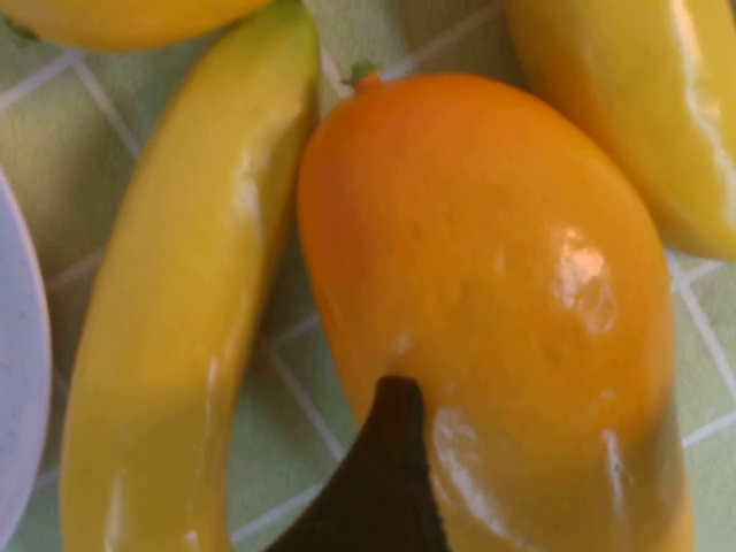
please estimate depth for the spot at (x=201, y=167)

~12.8 cm

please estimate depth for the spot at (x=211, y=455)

~13.7 cm

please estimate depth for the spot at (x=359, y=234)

~11.5 cm

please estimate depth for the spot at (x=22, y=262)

~14.6 cm

